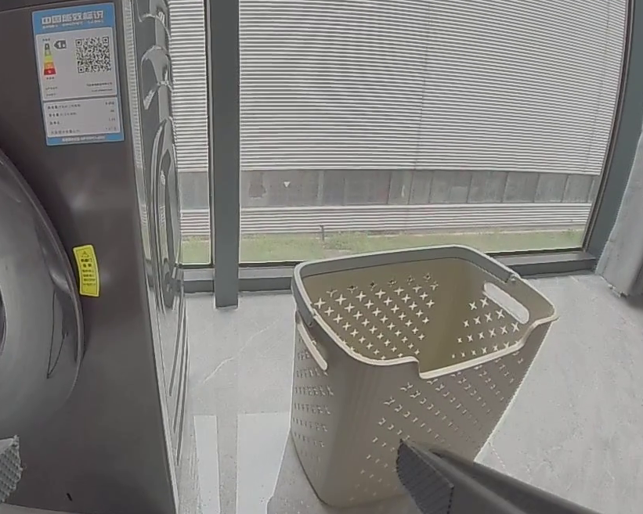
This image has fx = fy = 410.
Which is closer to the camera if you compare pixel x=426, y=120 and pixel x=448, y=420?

pixel x=448, y=420

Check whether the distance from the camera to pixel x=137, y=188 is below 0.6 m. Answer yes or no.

yes

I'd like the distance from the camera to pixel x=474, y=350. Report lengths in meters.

0.795 m

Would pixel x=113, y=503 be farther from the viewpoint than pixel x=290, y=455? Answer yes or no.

no

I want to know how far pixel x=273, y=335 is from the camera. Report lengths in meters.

1.062 m

